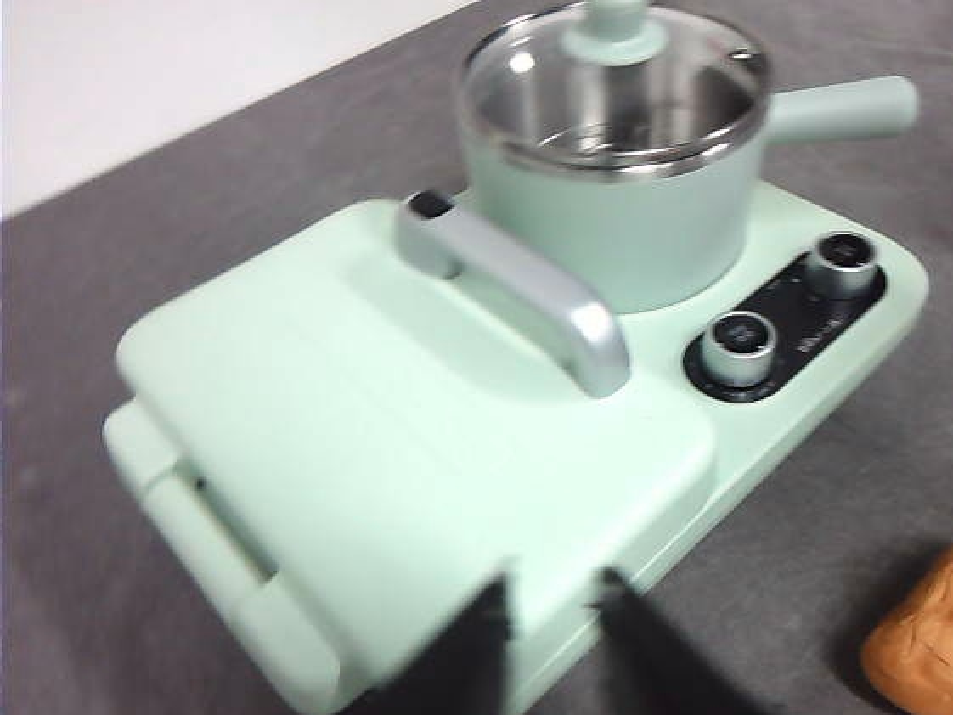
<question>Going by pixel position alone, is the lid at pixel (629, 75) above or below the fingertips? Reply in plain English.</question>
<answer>The lid at pixel (629, 75) appears above the fingertips in the picture.</answer>
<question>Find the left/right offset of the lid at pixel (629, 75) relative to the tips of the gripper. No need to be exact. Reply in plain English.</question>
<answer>From here, 34mm right.</answer>
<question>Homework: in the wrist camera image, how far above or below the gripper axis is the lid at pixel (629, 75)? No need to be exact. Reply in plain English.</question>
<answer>The lid at pixel (629, 75) is 91mm up.</answer>
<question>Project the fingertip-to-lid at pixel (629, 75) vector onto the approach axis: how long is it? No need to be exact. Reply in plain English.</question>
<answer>304mm forward.</answer>
